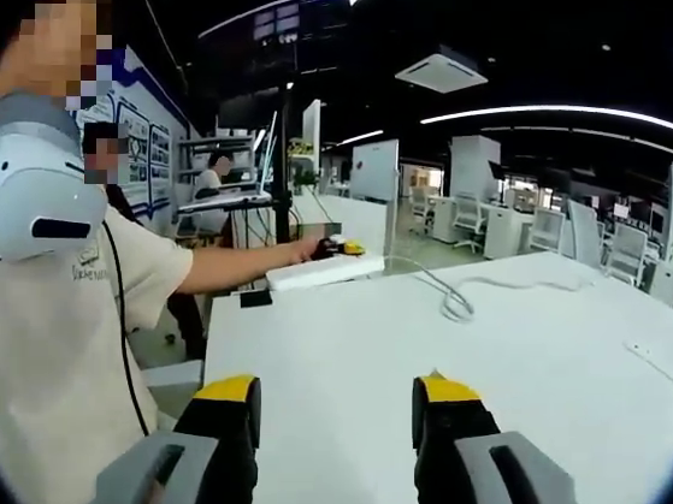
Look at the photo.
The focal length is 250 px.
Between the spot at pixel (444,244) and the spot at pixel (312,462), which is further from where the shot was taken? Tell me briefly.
the spot at pixel (444,244)

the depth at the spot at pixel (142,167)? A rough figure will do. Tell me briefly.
About 2252 mm.

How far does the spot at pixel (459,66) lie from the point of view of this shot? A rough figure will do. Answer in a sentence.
I'd say 2114 mm.

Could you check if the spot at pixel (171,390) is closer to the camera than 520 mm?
yep

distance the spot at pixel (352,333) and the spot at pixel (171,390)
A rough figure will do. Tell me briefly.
approx 293 mm

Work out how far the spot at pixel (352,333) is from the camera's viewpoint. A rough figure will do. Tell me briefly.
308 mm or so.

